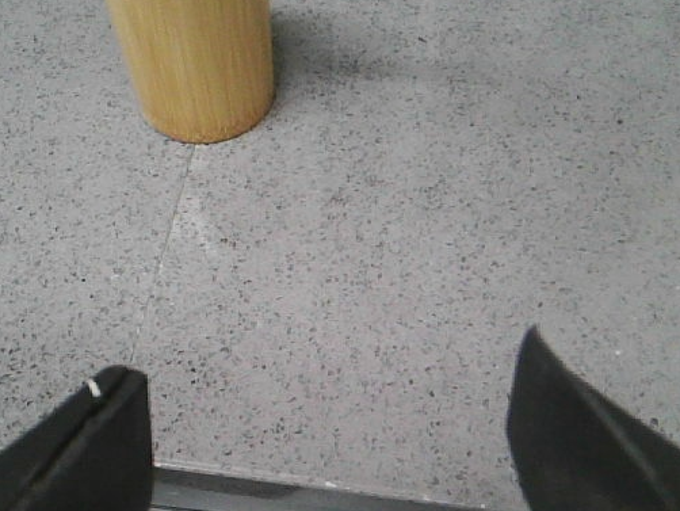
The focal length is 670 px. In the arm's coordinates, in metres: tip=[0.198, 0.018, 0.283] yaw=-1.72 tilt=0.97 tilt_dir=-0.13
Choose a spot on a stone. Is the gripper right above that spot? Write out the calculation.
Stone: pixel (161, 256)
Spot straight below the gripper: below the image
Gap right in the image ≈ -0.087 m
Gap up in the image ≈ 0.141 m
Image right, in the arm's axes = (cos(yaw), sin(yaw)) = (cos(-1.72), sin(-1.72)) = (-0.149, -0.989)
Image up, in the arm's axes = (-sin(yaw), cos(yaw)) = (0.989, -0.149)
Move = gap right · image right + gap up · image up = -0.087 · (-0.149, -0.989) + 0.141 · (0.989, -0.149) = (0.152, 0.065) m
Goal = tip + move = (0.198, 0.018) + (0.152, 0.065) = (0.350, 0.083) m
Distance to move = √(0.152² + 0.065²) = 0.165 m
Lined up (within 0.02 m)? 0.165 ≥ 0.02, so no
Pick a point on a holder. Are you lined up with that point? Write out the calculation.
Holder: pixel (180, 19)
Spot straight below the gripper: below the image
Gap right in the image ≈ -0.065 m
Gap up in the image ≈ 0.210 m
Image right, in the arm's axes = (cos(yaw), sin(yaw)) = (cos(-1.72), sin(-1.72)) = (-0.149, -0.989)
Image up, in the arm's axes = (-sin(yaw), cos(yaw)) = (0.989, -0.149)
Move = gap right · image right + gap up · image up = -0.065 · (-0.149, -0.989) + 0.210 · (0.989, -0.149) = (0.217, 0.033) m
Goal = tip + move = (0.198, 0.018) + (0.217, 0.033) = (0.415, 0.051) m
Distance to move = √(0.217² + 0.033²) = 0.219 m
Lined up (within 0.02 m)? 0.219 ≥ 0.02, so no
